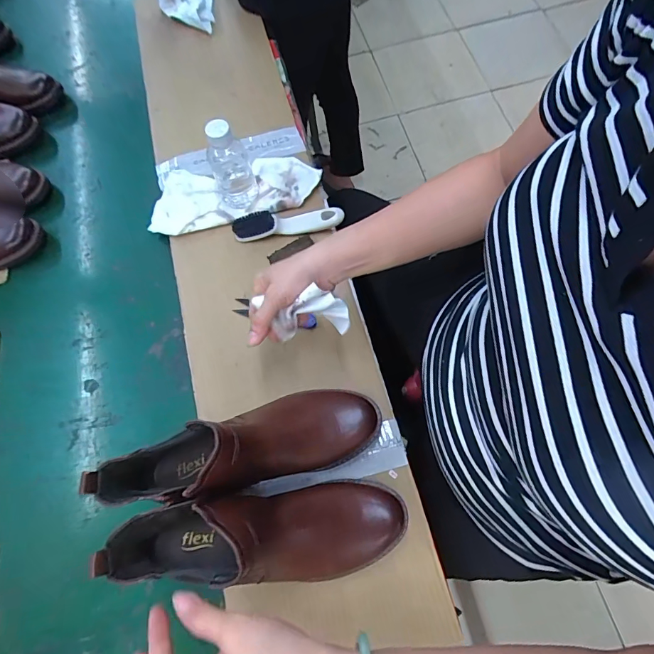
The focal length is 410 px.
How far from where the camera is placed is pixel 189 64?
31.58 inches

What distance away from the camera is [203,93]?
78.9 cm

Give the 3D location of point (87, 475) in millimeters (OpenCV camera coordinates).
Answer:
(-203, 127, 346)

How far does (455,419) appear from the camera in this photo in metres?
0.379

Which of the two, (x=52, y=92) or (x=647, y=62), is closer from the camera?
(x=647, y=62)

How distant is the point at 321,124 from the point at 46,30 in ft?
2.889

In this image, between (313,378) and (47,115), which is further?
(47,115)

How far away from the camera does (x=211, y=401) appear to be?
21.48 inches

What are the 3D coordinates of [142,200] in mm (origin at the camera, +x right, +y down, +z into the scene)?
(-353, -241, 778)

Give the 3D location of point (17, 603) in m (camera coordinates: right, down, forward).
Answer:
(-0.378, 0.338, 0.497)

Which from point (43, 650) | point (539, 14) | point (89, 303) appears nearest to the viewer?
point (43, 650)

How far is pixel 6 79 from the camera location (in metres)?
0.748

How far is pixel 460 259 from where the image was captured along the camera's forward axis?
0.498m

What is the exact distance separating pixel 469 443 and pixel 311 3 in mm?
880

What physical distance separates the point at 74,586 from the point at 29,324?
1.253ft

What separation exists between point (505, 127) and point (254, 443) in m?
1.735

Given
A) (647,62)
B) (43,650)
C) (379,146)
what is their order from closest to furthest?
(647,62) → (43,650) → (379,146)

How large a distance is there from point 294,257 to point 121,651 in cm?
50.2

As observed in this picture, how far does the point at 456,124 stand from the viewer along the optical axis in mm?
1615

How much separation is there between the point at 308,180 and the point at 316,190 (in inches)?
0.79

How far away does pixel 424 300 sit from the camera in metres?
0.532

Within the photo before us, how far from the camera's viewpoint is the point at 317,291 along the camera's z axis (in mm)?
417

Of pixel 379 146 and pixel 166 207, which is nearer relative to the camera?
pixel 166 207
